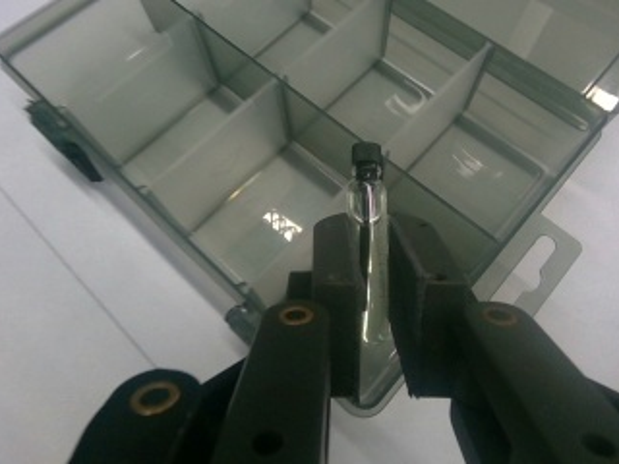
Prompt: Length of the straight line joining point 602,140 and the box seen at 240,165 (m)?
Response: 0.160 m.

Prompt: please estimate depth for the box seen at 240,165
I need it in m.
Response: 0.172 m.

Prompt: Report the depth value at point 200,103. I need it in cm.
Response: 20.0 cm.

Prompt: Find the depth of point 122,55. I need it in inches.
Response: 8.1 in.

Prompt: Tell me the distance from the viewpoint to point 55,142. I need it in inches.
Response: 6.5 in.

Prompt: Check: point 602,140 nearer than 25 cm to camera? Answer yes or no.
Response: Yes.

